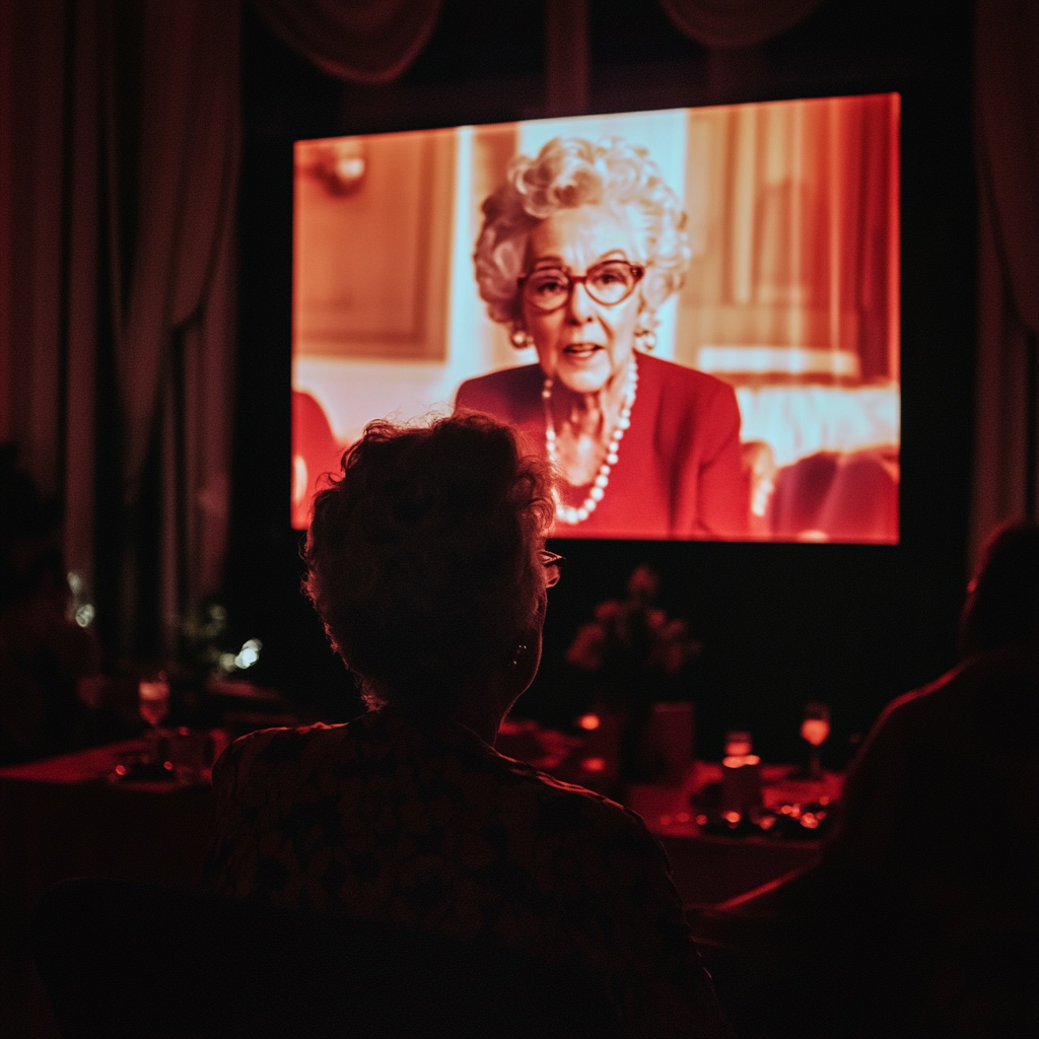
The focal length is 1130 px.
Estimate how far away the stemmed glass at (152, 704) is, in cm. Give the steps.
Opposite edges: (156, 675), (156, 730)
True size ≈ 13.5 cm
Size in pixels = 730 - 675 = 55 px
Depth = focal length × true size / size in pixels = 1130 × 13.5 / 55 = 277.4 cm
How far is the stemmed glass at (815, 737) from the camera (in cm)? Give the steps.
Opposite edges: (824, 704), (809, 777)
True size ≈ 17.7 cm
Size in pixels = √((824 - 809)² + (777 - 704)²) = 75 px
Depth = focal length × true size / size in pixels = 1130 × 17.7 / 75 = 266.7 cm
